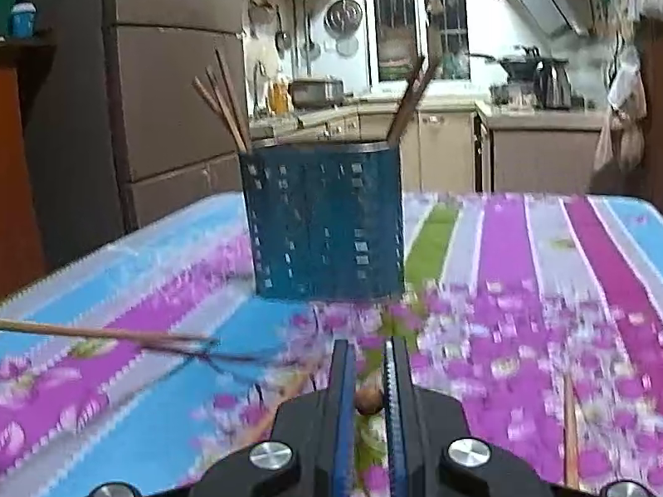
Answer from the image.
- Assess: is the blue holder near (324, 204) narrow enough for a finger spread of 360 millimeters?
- Yes.
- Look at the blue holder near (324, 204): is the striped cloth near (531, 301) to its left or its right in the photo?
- Right.
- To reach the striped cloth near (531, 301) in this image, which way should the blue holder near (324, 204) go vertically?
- Down.
